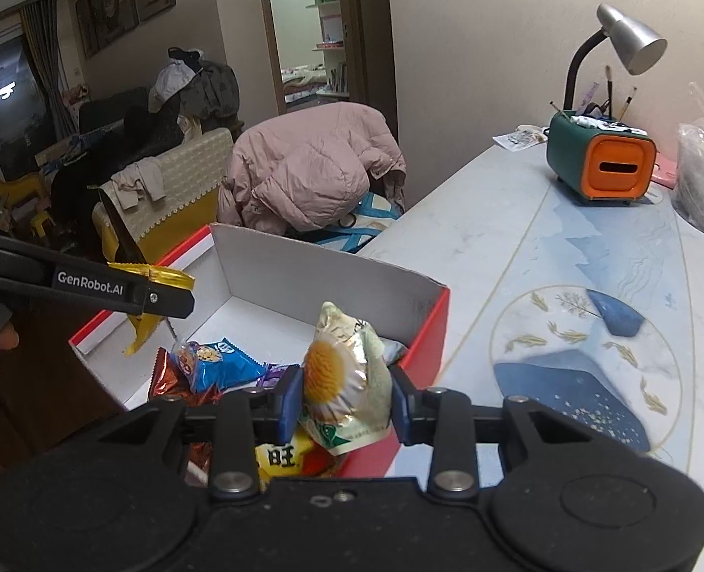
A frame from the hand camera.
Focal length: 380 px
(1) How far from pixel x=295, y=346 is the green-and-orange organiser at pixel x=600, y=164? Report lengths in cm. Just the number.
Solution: 58.7
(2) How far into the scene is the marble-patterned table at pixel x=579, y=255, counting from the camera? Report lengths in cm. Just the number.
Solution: 47.6
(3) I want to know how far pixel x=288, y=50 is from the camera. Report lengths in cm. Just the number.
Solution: 308.6
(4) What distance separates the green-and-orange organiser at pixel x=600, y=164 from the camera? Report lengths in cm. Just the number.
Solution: 53.2
